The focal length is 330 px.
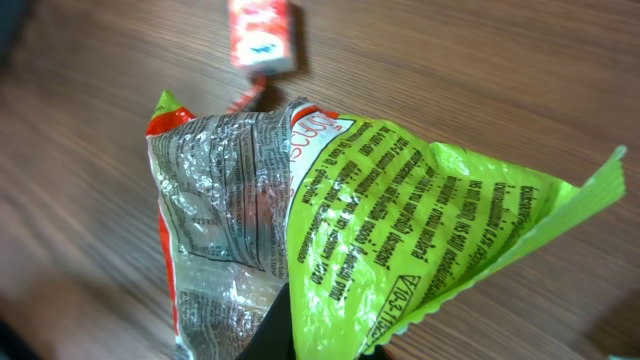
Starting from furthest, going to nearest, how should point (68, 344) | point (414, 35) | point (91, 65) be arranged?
point (91, 65) → point (68, 344) → point (414, 35)

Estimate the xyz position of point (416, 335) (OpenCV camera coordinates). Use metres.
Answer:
(0.073, 0.115, 0.236)

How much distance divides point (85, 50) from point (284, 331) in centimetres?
45.5

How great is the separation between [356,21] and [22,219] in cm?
42.7

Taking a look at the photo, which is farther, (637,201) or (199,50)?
(199,50)

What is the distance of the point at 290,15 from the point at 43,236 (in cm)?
35.8

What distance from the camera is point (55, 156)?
37.0 centimetres

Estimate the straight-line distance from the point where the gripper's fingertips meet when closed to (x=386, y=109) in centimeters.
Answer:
20.5

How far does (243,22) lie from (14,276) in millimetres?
377

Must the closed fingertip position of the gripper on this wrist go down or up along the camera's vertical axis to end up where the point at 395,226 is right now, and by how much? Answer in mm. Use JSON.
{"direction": "up", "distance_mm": 25}

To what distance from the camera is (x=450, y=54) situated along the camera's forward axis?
26.0 centimetres

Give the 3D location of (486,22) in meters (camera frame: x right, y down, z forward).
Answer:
(0.135, -0.124, 0.256)

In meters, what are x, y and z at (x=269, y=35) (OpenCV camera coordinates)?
(-0.041, -0.122, 0.276)

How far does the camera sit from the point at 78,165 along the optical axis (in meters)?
0.358

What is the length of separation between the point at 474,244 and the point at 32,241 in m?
0.462

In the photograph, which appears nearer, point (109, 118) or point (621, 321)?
point (621, 321)

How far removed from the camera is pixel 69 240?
1.135 feet

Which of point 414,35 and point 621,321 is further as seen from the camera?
point 414,35

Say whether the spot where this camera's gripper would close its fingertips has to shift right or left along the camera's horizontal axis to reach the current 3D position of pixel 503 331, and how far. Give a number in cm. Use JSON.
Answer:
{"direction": "right", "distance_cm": 12.9}

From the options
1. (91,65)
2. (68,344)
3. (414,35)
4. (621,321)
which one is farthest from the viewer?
(91,65)

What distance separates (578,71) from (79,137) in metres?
0.478

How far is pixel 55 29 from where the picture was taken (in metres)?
0.404

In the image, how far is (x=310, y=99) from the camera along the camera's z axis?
28.9 cm

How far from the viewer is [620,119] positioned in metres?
0.221

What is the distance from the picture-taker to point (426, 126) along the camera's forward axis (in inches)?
10.13

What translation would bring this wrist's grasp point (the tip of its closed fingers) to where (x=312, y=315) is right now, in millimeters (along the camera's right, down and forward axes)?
(-1, -8, -31)

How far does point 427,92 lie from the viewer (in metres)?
0.261
